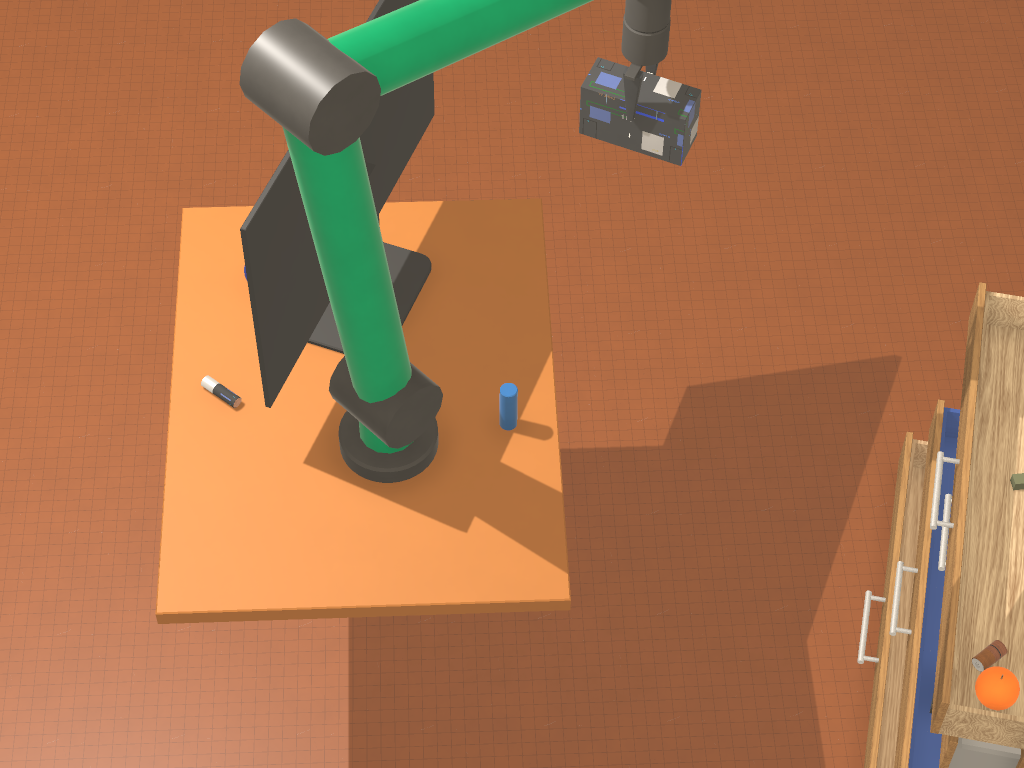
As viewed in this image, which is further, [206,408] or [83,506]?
[83,506]

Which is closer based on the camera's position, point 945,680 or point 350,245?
point 350,245

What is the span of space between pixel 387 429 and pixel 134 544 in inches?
42.27

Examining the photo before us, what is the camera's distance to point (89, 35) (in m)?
4.546

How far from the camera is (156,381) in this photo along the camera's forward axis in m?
3.979

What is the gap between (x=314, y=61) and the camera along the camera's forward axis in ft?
7.520

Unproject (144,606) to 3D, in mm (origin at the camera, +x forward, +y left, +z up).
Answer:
(3679, 653, -395)

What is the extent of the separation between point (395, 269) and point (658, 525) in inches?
34.26

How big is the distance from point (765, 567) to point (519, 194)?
1.003 metres

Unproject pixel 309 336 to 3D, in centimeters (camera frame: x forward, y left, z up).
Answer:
(298.1, 29.2, 6.8)

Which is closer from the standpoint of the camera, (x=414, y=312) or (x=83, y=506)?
(x=414, y=312)

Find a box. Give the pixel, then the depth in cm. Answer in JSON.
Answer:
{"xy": [654, 114], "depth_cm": 289.8}

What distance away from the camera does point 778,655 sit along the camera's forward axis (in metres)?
3.633

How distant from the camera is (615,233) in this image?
13.835 feet

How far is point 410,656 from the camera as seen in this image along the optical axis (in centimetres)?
362.4

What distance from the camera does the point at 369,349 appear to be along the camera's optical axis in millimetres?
2731

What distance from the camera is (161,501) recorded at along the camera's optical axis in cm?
381.3

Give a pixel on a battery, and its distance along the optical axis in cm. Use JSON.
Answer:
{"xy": [221, 391], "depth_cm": 303.4}

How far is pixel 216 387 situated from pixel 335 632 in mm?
760
